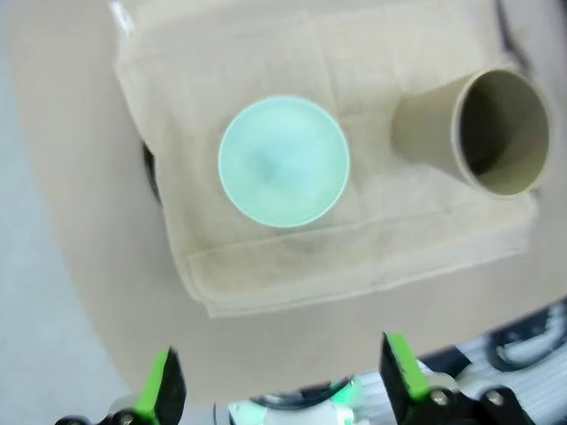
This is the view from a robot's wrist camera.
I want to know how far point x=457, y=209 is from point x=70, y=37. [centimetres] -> 48.0 centimetres.
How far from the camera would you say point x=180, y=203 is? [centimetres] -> 37.7 centimetres.
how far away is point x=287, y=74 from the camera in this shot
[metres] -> 0.356 metres.
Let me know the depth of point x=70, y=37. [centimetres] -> 32.1 centimetres.
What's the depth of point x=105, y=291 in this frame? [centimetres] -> 39.4 centimetres.
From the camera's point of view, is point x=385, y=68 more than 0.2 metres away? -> Yes.
